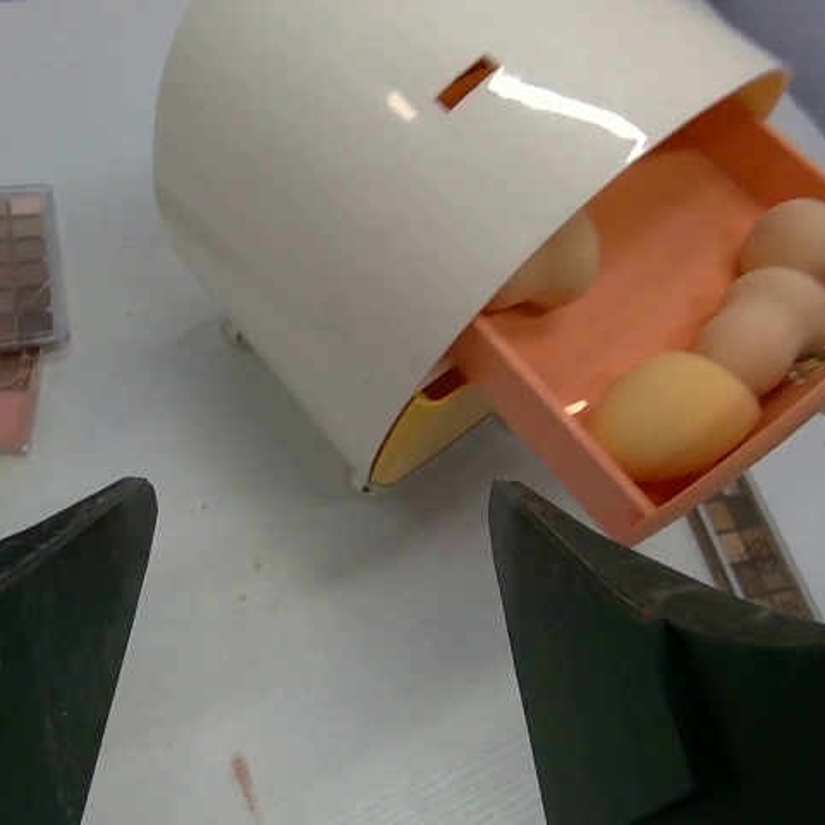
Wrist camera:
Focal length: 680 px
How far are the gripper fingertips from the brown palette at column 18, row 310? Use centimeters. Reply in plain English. The fingertips are 32.3cm from the brown palette at column 18, row 310.
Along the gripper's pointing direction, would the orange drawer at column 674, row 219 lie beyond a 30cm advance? Nope
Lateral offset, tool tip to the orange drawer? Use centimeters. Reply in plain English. 14.9cm to the right, roughly.
